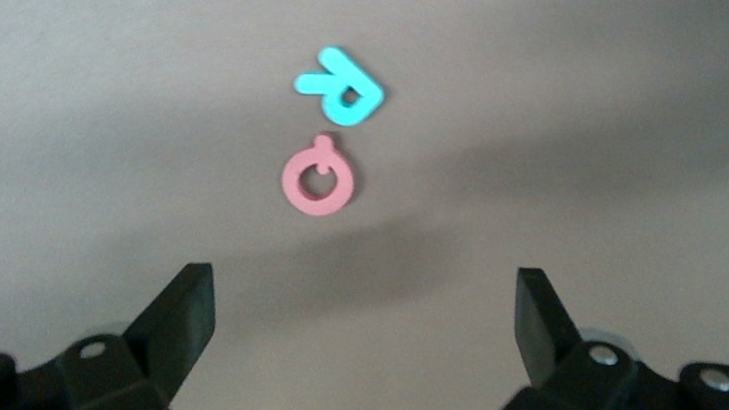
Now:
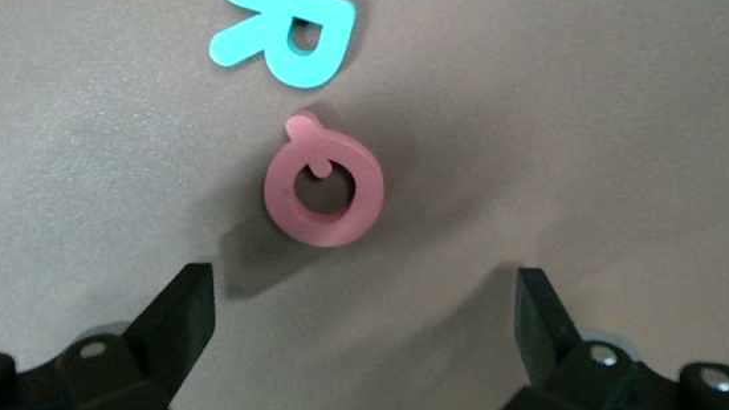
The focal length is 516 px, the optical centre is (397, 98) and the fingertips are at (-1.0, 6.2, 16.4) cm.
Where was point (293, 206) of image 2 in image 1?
[296, 183]
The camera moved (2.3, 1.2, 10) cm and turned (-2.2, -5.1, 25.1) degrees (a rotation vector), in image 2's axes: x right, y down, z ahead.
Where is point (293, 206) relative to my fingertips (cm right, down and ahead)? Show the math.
Same point in image 1: (296, 183)
Lens distortion: small
Corrected for the turn = (296, 183) rotated by (2.2, 5.1, -25.1) degrees = (382, 187)
Parallax in x = 382 - 293 = 89 px
Pixels from centre = 382 - 397 = -15 px
Depth = (focal length * move right - pixels from centre * move ahead) / parallax = (516 * 2.3 - (-15) * 10) / 89 = (1186.8 - (-150)) / 89 = 1336.8 / 89 = 15.0 cm
Right of the camera = (x - centre x) * depth / focal length = (293 - 397) * 15.0 / 516 = -3.0 cm
Down from the camera = (y - centre y) * depth / focal length = (206 - 98) * 15.0 / 516 = 3.1 cm
From the fingertips = (right, down, depth) - fingertips = (-3.0, 3.1, 15.0) - (-1.0, 6.2, 16.4) = (-2.0, -3.1, -1.4) cm
If I closed now, would that point be between the fingertips? no
